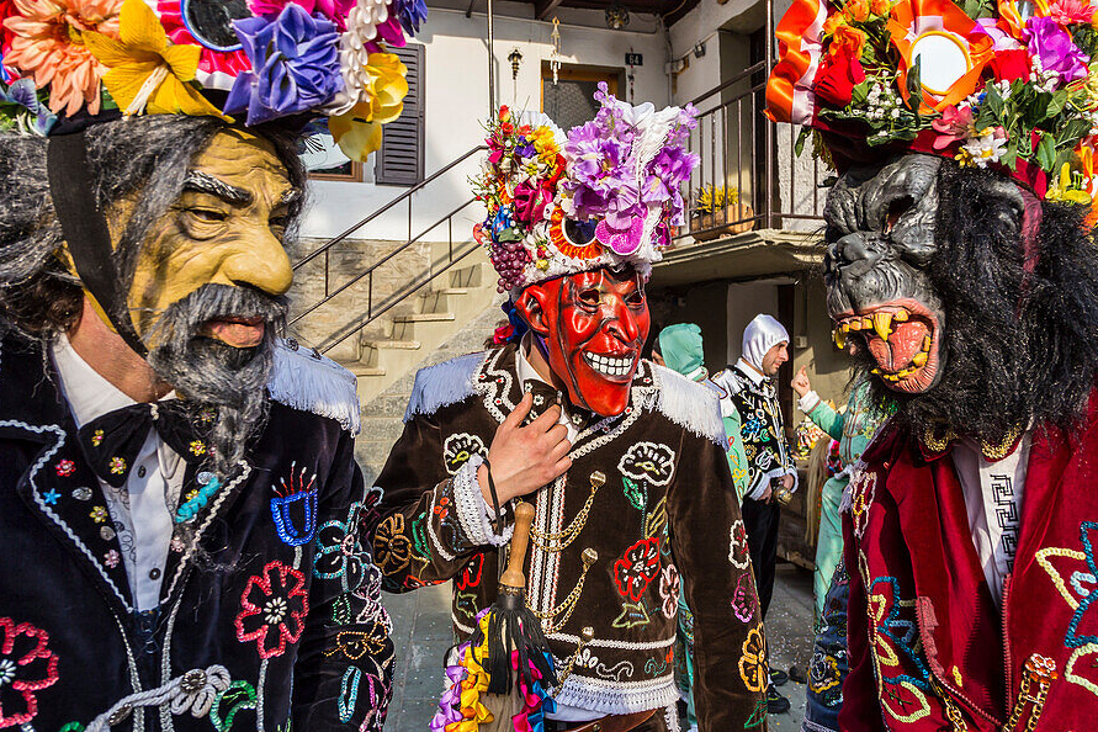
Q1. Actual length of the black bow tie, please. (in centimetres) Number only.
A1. 13

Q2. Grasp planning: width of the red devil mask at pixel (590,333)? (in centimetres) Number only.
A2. 17

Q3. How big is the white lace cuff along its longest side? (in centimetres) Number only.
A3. 12

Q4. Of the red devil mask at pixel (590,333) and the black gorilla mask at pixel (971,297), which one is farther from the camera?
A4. red devil mask

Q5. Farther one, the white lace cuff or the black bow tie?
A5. white lace cuff

